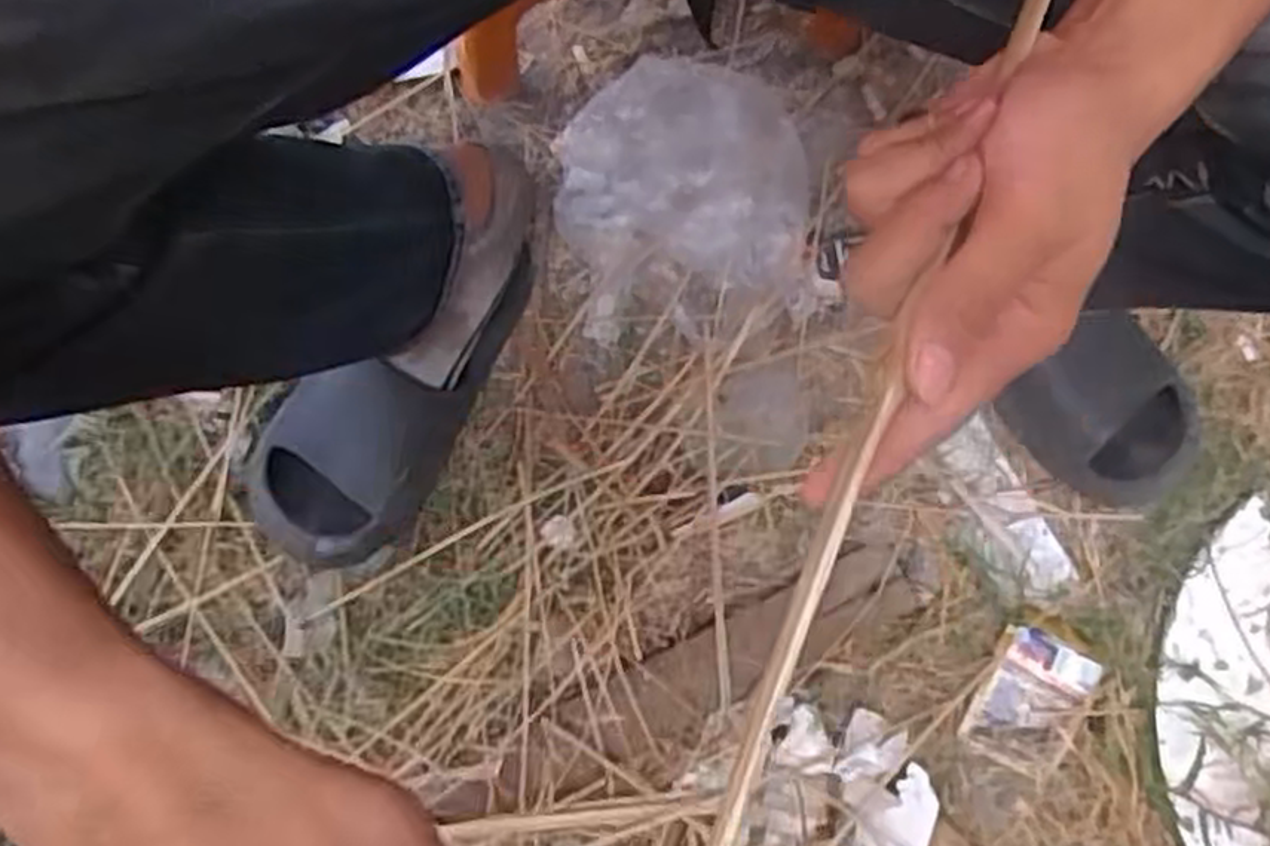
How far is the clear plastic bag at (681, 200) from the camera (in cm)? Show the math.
Opposite edges: (681, 55), (681, 332)
True size ≈ 21.2 cm
Size in pixels = 332 − 55 = 277 px
Focal length ≈ 1070 px
Distance from the camera = focal length × true size / size in pixels = 1070 × 21.2 / 277 = 81.9 cm
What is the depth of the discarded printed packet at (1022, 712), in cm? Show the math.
Opposite edges: (1062, 640), (999, 765)
True size ≈ 10.0 cm
Size in pixels = √((1062 − 999)² + (765 − 640)²) = 140 px
Distance from the camera = focal length × true size / size in pixels = 1070 × 10.0 / 140 = 76.4 cm
